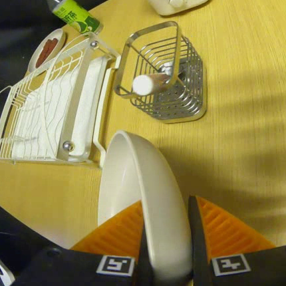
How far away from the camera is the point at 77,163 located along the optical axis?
389mm

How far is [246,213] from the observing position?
20.7 centimetres

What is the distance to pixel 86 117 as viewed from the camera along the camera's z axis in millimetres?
404

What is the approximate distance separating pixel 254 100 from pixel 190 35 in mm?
188

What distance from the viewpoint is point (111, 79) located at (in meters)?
0.40

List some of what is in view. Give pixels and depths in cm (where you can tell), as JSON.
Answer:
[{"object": "wire basket", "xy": [164, 73]}, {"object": "green-labelled bottle", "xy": [71, 11], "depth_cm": 42.6}, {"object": "white plate", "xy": [143, 193]}, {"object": "white wire dish rack", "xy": [46, 109]}]

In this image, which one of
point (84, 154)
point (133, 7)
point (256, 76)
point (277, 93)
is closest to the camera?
point (277, 93)

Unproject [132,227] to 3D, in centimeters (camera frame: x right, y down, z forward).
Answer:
(-0.7, 5.2, 10.9)

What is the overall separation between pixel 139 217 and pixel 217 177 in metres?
0.15

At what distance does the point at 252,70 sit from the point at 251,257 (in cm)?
25.9

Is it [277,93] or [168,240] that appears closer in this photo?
[168,240]

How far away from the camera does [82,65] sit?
324 millimetres

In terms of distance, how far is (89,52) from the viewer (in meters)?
0.34

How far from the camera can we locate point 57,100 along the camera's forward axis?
0.49 metres

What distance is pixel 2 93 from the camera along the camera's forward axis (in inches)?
40.74

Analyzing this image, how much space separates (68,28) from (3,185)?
2.233 ft

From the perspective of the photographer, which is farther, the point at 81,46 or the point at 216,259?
the point at 81,46

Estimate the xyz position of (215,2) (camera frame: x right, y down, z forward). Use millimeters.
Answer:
(127, -300, 311)
